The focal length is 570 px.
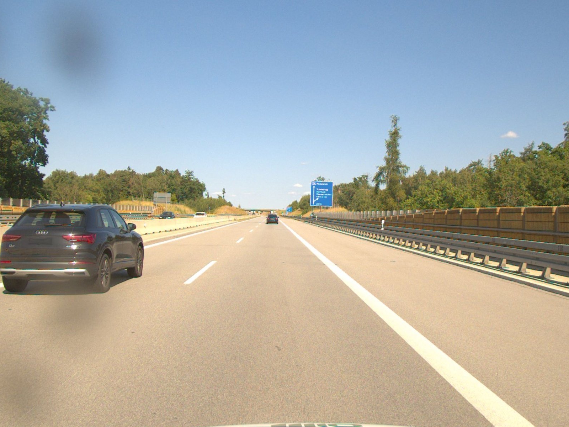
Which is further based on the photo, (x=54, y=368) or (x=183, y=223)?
(x=183, y=223)

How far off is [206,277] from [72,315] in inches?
209

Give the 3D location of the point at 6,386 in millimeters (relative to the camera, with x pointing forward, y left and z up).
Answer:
(4956, 2388, -1420)

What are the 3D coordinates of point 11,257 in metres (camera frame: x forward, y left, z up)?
(7.71, 3.66, -0.56)

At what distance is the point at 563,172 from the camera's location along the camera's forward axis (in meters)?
67.6

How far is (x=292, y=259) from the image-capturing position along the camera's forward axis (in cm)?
1901

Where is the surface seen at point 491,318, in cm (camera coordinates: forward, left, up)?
(852, -307, -149)

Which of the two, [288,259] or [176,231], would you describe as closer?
[288,259]

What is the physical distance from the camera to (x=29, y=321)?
792 cm

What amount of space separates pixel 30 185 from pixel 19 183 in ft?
6.89

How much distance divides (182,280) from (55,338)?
593cm

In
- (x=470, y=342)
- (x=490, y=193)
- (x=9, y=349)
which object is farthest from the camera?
(x=490, y=193)

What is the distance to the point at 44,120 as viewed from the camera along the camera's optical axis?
58.6 meters

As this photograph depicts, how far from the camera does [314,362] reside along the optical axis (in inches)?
234

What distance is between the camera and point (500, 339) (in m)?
7.06

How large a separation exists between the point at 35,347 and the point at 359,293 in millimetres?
6255

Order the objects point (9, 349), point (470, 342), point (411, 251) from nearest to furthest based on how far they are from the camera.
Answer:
point (9, 349) → point (470, 342) → point (411, 251)

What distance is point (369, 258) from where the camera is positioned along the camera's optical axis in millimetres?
19630

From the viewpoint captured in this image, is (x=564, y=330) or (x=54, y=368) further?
(x=564, y=330)

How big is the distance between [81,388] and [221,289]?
634 centimetres

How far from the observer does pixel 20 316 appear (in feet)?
27.0

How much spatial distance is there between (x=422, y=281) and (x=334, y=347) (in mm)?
6887

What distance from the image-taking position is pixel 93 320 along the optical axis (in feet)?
26.0
